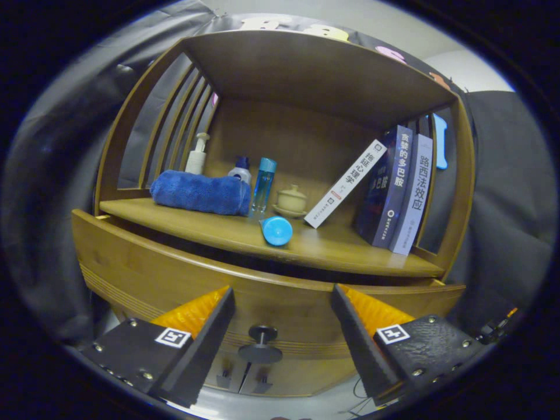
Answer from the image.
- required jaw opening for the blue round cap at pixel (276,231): 3.1 cm.
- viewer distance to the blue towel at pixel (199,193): 27.1 cm.
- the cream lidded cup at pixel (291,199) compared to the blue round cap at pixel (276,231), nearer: The blue round cap.
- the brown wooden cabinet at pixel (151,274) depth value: 13.6 cm.
